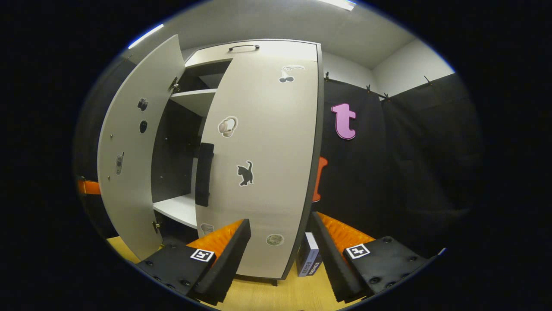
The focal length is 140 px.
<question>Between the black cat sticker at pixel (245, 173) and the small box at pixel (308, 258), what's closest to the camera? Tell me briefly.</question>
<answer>The black cat sticker, it seems.</answer>
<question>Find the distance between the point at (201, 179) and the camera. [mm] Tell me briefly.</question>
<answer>223 mm or so.</answer>
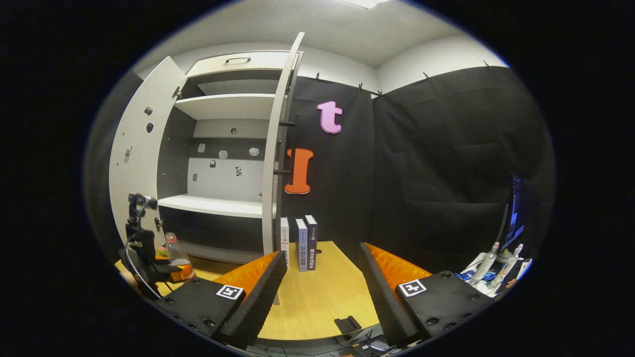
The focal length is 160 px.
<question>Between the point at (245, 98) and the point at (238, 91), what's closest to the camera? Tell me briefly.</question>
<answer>The point at (245, 98), it seems.</answer>
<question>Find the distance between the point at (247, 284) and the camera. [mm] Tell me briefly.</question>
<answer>76 mm or so.</answer>
